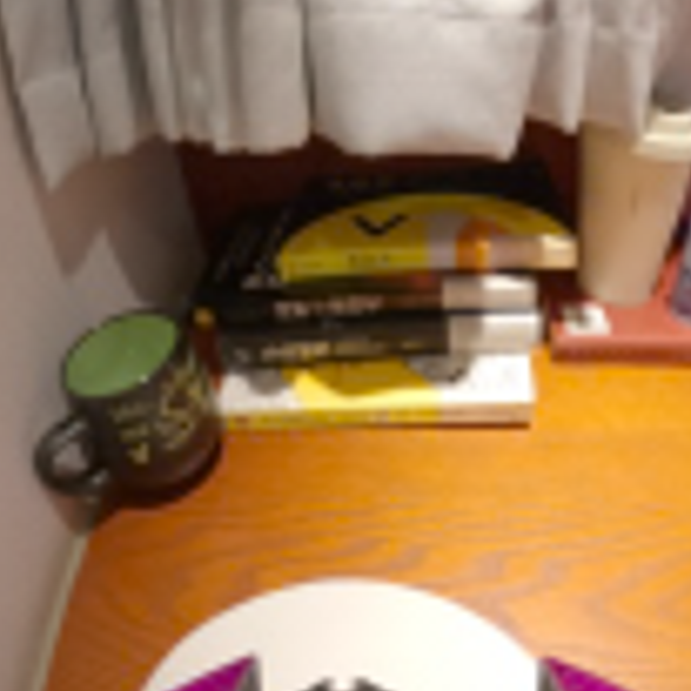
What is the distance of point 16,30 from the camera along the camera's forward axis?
0.835 feet

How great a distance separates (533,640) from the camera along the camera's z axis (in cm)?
26.5

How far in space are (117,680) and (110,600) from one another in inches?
2.15

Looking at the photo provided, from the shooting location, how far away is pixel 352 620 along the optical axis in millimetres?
286

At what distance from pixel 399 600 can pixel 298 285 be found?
22.5 centimetres

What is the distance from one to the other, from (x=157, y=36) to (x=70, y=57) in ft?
0.22

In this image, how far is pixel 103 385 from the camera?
31.5cm

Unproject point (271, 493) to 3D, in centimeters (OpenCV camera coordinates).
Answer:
(-4.8, 9.2, 36.3)

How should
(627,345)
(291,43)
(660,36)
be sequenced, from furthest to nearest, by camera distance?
(627,345), (660,36), (291,43)

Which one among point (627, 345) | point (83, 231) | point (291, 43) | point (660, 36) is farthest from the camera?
point (627, 345)

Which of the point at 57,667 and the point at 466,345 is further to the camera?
the point at 466,345

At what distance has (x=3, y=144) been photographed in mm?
281

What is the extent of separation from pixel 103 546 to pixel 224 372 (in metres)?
0.15

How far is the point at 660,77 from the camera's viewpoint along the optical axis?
0.35 m

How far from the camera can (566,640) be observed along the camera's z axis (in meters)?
0.26

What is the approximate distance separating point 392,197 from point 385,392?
0.556 feet

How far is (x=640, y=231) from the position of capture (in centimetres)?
38.3

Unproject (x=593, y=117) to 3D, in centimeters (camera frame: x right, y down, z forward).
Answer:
(14.0, -13.9, 30.4)

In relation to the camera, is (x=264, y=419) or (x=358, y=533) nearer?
(x=358, y=533)

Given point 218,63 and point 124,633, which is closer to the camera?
point 218,63

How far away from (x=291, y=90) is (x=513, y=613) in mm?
287

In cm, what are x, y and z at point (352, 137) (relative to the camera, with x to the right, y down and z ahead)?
(0.2, -9.9, 26.5)

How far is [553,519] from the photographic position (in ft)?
1.05
